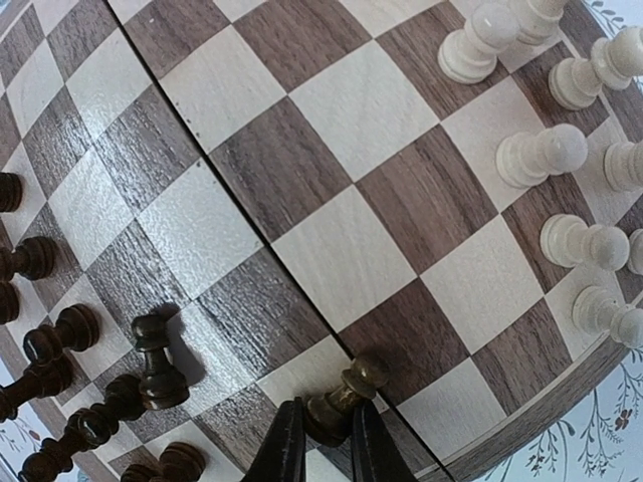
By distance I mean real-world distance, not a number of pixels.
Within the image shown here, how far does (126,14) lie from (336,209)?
0.326 feet

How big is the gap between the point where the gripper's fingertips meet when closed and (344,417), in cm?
1.3

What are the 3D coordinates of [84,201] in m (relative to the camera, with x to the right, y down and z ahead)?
(-0.078, -0.012, 0.093)

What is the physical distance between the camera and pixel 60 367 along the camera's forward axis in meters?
0.097

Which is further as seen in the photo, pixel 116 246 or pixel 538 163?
pixel 116 246

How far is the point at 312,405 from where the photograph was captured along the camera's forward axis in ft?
0.279

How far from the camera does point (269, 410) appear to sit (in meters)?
0.096

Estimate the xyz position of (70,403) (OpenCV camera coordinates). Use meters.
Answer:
(-0.103, 0.067, 0.102)

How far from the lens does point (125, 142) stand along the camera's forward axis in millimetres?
91

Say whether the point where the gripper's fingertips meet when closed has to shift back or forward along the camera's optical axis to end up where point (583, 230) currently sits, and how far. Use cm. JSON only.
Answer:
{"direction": "back", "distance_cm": 2.1}

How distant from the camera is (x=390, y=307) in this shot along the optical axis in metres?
0.091

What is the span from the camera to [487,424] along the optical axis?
0.306 feet

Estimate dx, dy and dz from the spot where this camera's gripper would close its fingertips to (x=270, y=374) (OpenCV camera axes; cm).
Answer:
(-1.7, -1.2, 0.1)

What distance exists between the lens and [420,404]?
9.3 cm

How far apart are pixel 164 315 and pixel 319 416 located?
0.179 feet

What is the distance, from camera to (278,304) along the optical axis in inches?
3.65

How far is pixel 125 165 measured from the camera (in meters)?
0.091

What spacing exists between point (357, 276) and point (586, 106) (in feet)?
0.293

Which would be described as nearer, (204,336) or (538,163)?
(538,163)

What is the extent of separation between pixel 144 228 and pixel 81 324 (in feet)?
0.134

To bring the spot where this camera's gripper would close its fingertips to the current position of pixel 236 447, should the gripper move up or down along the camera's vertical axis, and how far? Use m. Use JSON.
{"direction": "down", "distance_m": 0.018}

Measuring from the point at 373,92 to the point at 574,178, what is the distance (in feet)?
0.223

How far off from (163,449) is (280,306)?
0.250 ft

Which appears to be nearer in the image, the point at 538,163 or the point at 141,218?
the point at 538,163

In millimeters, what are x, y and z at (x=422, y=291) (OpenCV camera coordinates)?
(27, 15, 91)
